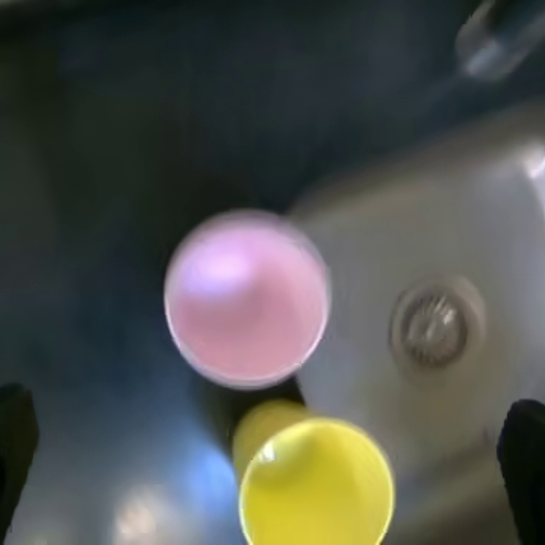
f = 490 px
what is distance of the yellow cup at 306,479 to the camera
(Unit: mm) 287
